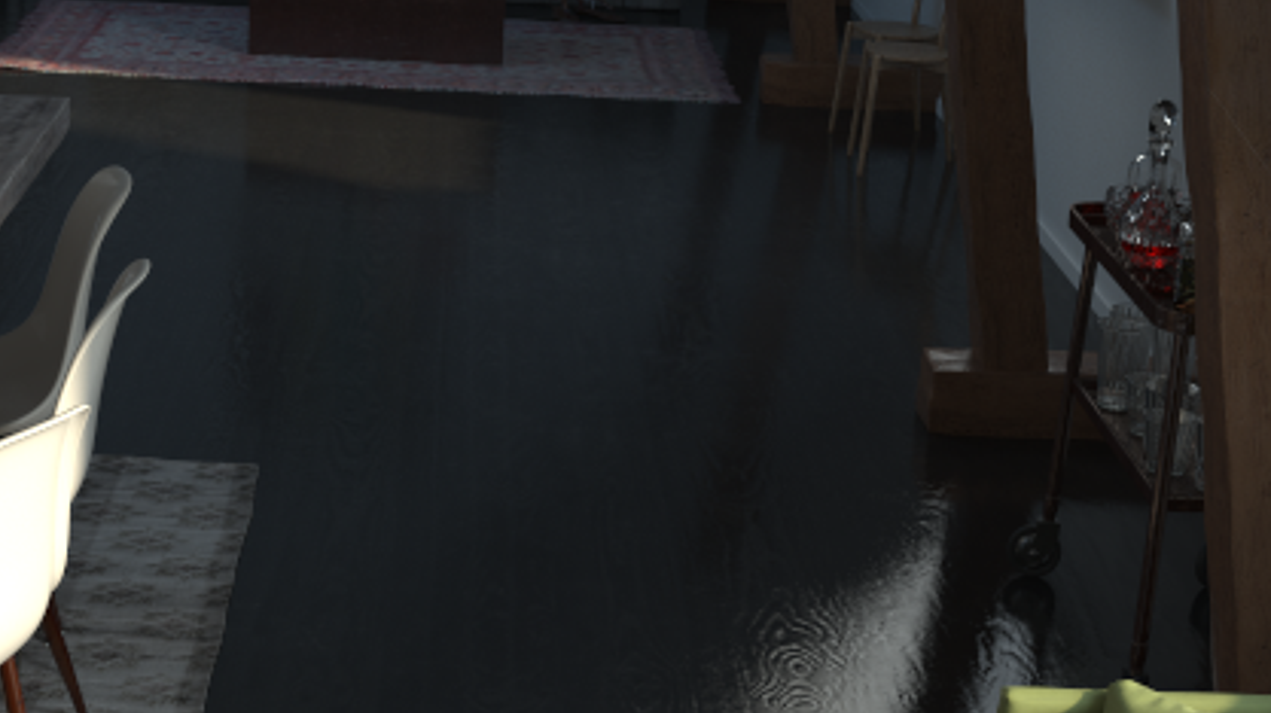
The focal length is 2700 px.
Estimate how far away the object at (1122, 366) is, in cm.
487.0
